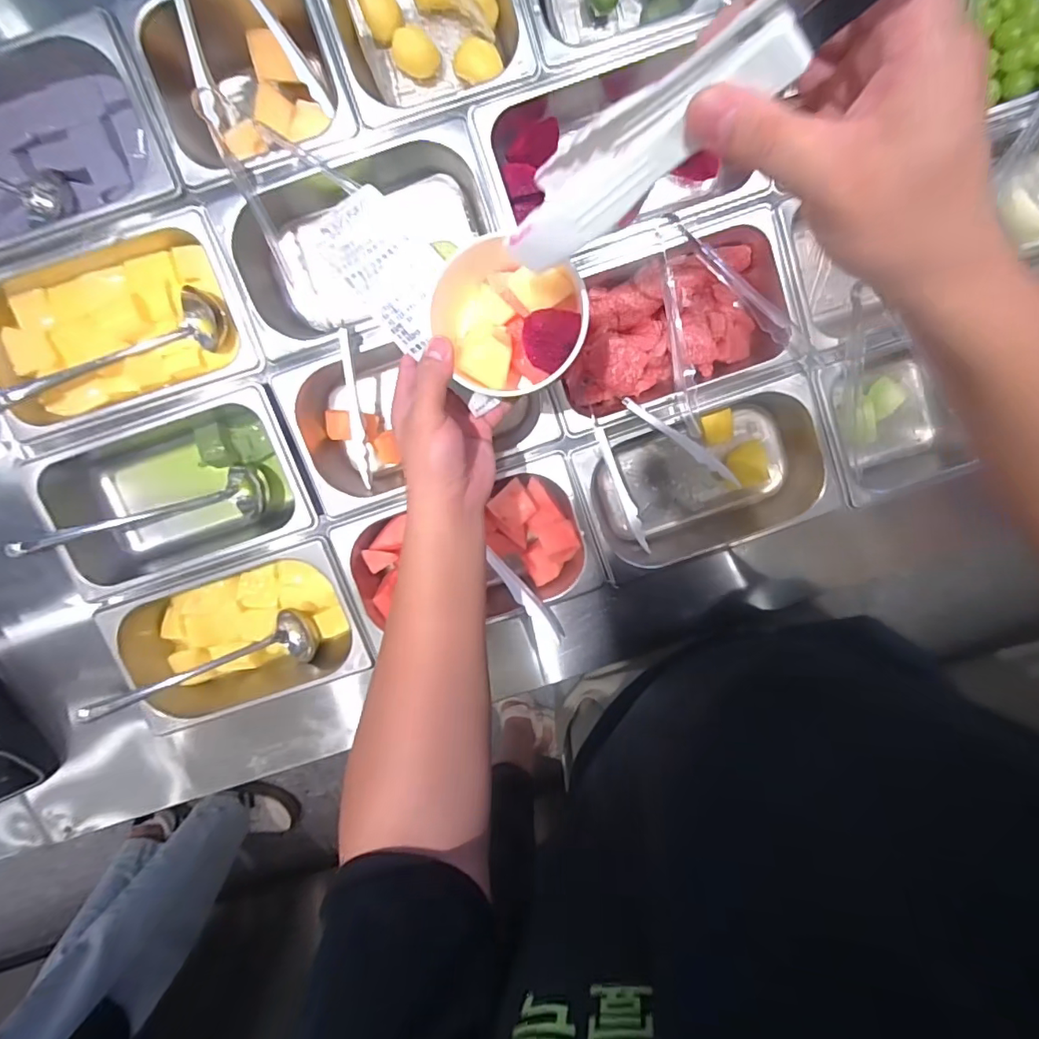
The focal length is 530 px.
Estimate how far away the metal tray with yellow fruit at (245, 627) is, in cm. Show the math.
Edges: (77, 715), (348, 622)
Real size: about 31.0 cm
Size in the image = sqrt((348 - 77)^2 + (715 - 622)^2) = 287 px
Depth = focal length * real size / size in the image = 530 * 31.0 / 287 = 57.2 cm
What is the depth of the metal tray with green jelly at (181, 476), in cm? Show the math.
Edges: (15, 542), (289, 451)
Real size: about 30.4 cm
Size in the image = sqrt((289 - 15)^2 + (542 - 451)^2) = 289 px
Depth = focal length * real size / size in the image = 530 * 30.4 / 289 = 55.8 cm
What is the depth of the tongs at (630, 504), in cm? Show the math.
Edges: (594, 422), (740, 484)
Real size: about 16.1 cm
Size in the image = sqrt((740 - 594)^2 + (484 - 422)^2) = 159 px
Depth = focal length * real size / size in the image = 530 * 16.1 / 159 = 53.7 cm
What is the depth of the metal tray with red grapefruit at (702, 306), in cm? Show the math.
Edges: (563, 376), (784, 300)
Real size: about 23.3 cm
Size in the image = sqrt((784 - 563)^2 + (376 - 300)^2) = 234 px
Depth = focal length * real size / size in the image = 530 * 23.3 / 234 = 52.8 cm
